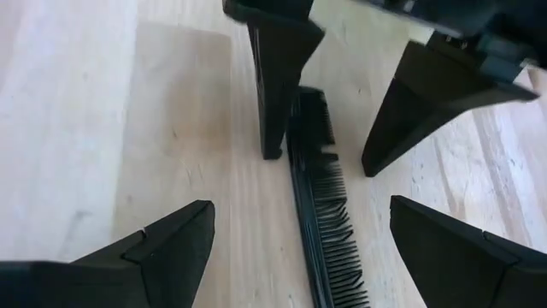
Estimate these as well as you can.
Could you tell me how far to the left or right the black comb @ 318,215 is from the fingers? My estimate is 0.5 inches to the right.
Vertically, in the tool's frame, how far is it from the tool tip's line to the black comb @ 318,215? The black comb @ 318,215 is 0.9 inches down.
Is the gripper going to be short of the black comb @ 318,215 even after moving 0.52 inches in the direction it points? Yes or no? Yes
